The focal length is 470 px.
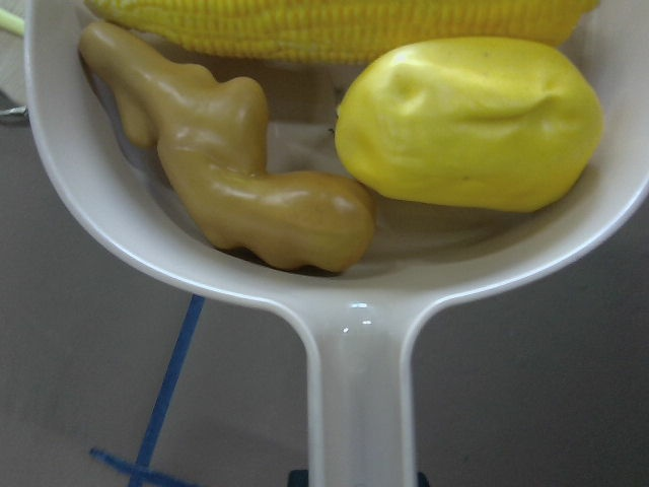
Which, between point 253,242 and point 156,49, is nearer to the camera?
point 253,242

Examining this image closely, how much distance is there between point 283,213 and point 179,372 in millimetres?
228

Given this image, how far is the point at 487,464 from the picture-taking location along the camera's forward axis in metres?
0.316

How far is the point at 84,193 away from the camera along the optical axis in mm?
162

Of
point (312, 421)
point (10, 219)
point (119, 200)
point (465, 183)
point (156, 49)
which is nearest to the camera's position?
point (312, 421)

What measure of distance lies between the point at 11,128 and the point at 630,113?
42.8cm

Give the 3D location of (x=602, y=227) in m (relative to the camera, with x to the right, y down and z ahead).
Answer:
(0.086, -0.006, 0.146)

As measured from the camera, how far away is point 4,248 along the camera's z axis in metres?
0.367

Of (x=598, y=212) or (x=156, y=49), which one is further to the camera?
(x=156, y=49)

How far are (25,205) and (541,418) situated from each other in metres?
0.414

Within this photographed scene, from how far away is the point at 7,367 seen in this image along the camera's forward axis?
349 millimetres

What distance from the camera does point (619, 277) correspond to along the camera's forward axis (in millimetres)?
332

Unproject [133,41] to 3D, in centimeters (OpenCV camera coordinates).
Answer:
(-7.2, -7.7, 17.6)

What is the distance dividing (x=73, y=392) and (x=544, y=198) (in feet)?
1.110

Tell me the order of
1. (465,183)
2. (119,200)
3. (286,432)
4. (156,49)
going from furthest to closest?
(286,432), (156,49), (119,200), (465,183)

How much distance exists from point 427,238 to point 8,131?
1.210 ft

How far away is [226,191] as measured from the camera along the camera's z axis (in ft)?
0.533

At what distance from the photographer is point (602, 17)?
0.609 ft

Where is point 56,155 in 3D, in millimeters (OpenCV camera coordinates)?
(-92, -31, 161)

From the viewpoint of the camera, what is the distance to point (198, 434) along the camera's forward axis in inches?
13.03

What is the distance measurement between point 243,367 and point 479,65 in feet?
0.858

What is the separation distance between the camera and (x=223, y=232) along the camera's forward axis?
167 mm

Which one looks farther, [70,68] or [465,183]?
[70,68]
